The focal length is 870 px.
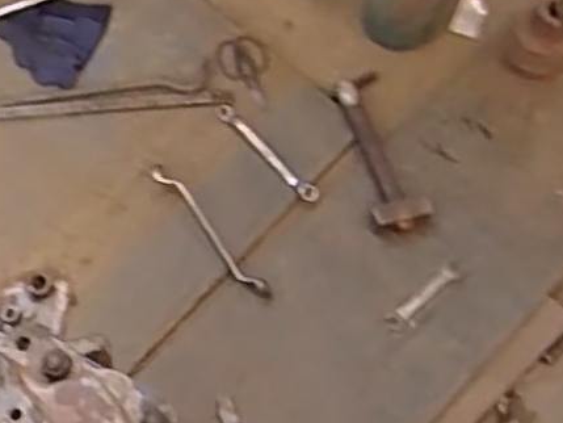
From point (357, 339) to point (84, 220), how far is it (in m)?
0.520

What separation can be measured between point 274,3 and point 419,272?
62.8cm

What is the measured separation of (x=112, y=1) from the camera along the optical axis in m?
1.730

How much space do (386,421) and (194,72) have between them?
28.73 inches

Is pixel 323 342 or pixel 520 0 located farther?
pixel 520 0

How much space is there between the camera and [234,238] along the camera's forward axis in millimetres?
1543

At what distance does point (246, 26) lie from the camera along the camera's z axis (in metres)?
1.738

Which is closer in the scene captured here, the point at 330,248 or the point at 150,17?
the point at 330,248

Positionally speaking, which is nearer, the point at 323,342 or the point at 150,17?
the point at 323,342

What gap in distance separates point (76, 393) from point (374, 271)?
882mm

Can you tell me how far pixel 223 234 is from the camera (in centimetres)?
154.4

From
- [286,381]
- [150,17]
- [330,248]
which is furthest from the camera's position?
[150,17]

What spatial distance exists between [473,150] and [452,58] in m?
0.202

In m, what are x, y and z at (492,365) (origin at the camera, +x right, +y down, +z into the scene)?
(0.335, 0.249, 1.469)

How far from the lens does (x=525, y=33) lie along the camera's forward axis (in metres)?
1.686

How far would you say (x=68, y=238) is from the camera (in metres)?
1.520

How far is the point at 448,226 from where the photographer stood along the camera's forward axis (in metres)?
1.574

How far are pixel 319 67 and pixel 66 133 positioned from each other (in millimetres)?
504

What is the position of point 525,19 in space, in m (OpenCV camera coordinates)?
(0.444, -0.356, 1.688)

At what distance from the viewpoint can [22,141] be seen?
158.4 cm

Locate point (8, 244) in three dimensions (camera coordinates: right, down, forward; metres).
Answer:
(-0.490, 0.061, 1.512)

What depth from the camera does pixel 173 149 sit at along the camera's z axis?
160.1cm

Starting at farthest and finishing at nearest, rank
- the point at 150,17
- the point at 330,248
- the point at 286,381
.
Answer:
the point at 150,17, the point at 330,248, the point at 286,381
